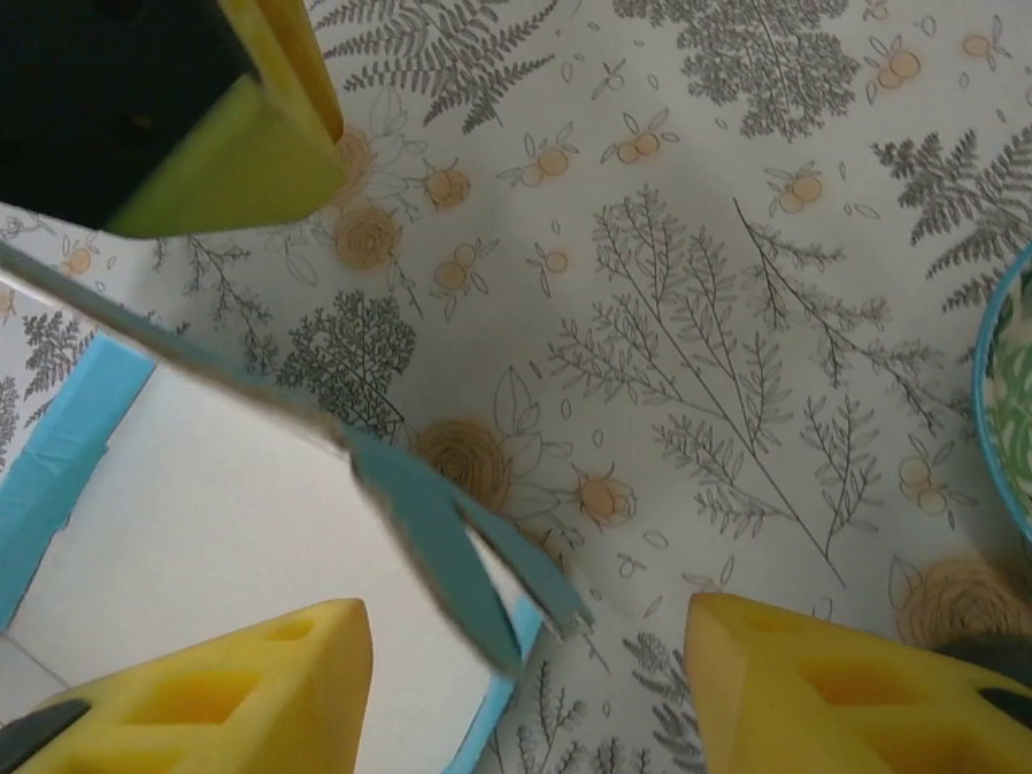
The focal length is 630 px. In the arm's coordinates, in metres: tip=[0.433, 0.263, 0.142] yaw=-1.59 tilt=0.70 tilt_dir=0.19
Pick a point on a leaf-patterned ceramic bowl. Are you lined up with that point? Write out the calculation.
Leaf-patterned ceramic bowl: at (1002, 387)
Spot straight below the gripper: (592, 579)
Error right in the image ≈ 0.124 m
Error up in the image ≈ 0.052 m
Image right, in the arm's axes = (cos(yaw), sin(yaw)) = (cos(-1.59), sin(-1.59)) = (-0.019, -1.000)
Image up, in the arm's axes = (-sin(yaw), cos(yaw)) = (1.000, -0.019)
Move = error right × image right + error up × image up = 0.124 × (-0.019, -1.000) + 0.052 × (1.000, -0.019) = (0.050, -0.125) m
New position = tip + move = (0.433, 0.263) + (0.050, -0.125) = (0.483, 0.138) m
Distance to move = √(0.050² + (-0.125)²) = 0.135 m
Lined up (within 0.02 m)? 0.135 ≥ 0.02, so no
